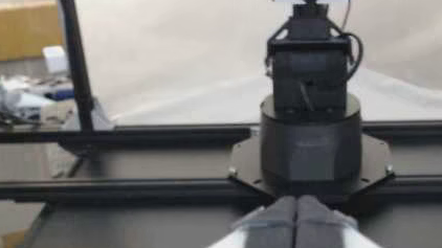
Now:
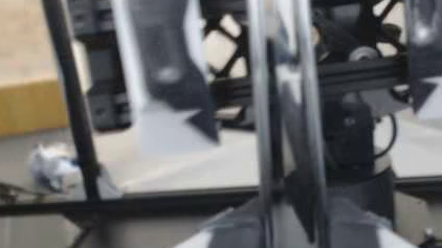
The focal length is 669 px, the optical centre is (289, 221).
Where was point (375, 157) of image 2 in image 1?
[347, 102]
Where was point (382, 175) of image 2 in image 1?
[352, 118]
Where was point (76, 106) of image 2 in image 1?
[75, 43]
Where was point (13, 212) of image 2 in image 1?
[11, 140]
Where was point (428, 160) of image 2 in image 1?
[390, 107]
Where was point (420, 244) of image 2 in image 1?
[381, 180]
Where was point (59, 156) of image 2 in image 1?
[21, 89]
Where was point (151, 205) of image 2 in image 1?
[140, 137]
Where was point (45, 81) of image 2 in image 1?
[3, 10]
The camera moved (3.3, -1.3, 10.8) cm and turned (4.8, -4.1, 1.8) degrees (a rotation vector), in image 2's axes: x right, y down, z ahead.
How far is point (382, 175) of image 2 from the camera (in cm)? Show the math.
Same point in image 1: (352, 118)
Lens distortion: small
Corrected for the turn = (352, 118) rotated by (-4.8, 4.1, -1.8) degrees = (397, 171)
Disparity in x = 397 - 382 = 15 px
Pixels from centre = 397 - 289 = 108 px
Depth = (focal length · move right - pixels from centre · move ahead) / disparity = (669 · 3.3 - 108 · 10.8) / 15 = (2207.7 - 1166.4) / 15 = 1041.3 / 15 = 69.4 cm
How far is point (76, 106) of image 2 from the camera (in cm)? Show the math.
Same point in image 1: (75, 43)
Lens distortion: small
Corrected for the turn = (75, 43) rotated by (-4.8, 4.1, -1.8) degrees = (126, 111)
Disparity in x = 126 - 76 = 50 px
Pixels from centre = 126 - 289 = -163 px
Depth = (focal length · move right - pixels from centre · move ahead) / disparity = (669 · 3.3 - (-163) · 10.8) / 50 = (2207.7 - (-1760.4)) / 50 = 3968.1 / 50 = 79.4 cm
